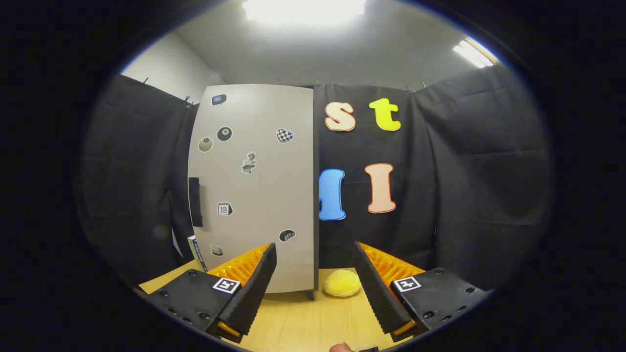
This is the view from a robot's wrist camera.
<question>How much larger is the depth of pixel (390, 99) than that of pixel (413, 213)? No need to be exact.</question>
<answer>About 15 cm</answer>
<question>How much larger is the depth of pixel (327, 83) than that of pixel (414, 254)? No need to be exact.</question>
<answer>About 25 cm</answer>
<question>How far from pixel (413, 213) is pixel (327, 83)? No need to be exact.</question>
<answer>About 121 cm</answer>
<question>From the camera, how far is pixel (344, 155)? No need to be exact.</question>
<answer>About 90 cm</answer>
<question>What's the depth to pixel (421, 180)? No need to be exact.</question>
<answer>About 81 cm</answer>
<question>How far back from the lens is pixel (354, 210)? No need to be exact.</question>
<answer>About 87 cm</answer>
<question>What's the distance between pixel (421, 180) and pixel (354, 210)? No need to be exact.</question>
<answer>About 46 cm</answer>
